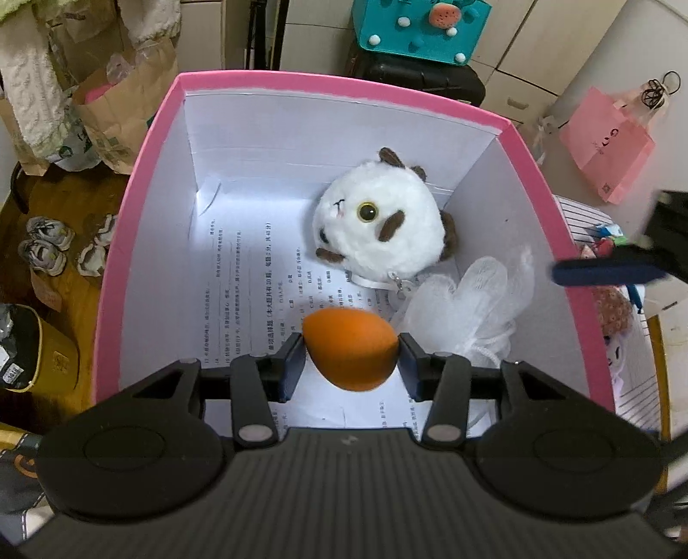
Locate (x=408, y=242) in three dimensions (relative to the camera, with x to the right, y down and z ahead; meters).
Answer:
(0.034, -0.014, 0.173)

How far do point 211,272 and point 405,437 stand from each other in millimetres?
169

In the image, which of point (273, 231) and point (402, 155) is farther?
point (273, 231)

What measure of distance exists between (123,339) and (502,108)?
124.4 centimetres

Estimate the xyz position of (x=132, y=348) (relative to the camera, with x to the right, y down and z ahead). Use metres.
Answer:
(-0.075, 0.028, 0.092)

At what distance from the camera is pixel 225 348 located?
0.174 m

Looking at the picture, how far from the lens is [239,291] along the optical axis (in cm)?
19.1

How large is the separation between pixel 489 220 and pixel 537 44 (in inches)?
38.53

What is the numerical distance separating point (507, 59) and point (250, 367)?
110.1 centimetres

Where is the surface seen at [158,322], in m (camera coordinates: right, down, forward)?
(-0.082, 0.024, 0.122)

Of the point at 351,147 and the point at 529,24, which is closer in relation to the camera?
the point at 351,147

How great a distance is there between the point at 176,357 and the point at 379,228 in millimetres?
126

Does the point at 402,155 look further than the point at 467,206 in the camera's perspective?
No

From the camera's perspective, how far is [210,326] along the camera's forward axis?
6.97 inches

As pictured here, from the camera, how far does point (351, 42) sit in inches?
28.08

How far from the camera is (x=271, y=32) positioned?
81.8 centimetres

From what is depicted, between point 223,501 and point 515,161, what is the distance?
207 mm

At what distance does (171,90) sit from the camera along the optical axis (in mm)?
116

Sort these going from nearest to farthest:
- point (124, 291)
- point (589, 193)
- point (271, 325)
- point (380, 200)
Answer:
point (124, 291), point (380, 200), point (271, 325), point (589, 193)

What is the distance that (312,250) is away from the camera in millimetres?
214

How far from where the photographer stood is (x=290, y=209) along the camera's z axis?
0.222 m

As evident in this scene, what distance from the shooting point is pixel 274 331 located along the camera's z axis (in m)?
0.186

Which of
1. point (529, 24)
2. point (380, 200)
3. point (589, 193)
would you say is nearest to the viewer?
point (380, 200)
